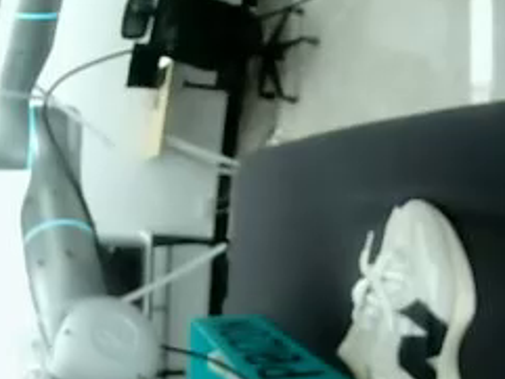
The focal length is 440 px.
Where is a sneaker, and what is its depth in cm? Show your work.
Position in the image: (413, 296)
Endpoints: (352, 321), (465, 336)
Size in the image = √((465 - 352)² + (336 - 321)²) = 114 px
True size ≈ 12.6 cm
Distance = focal length · true size / size in the image = 440 · 12.6 / 114 = 48.6 cm
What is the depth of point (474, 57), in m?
1.394
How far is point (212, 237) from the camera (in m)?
3.426
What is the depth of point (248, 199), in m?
1.068
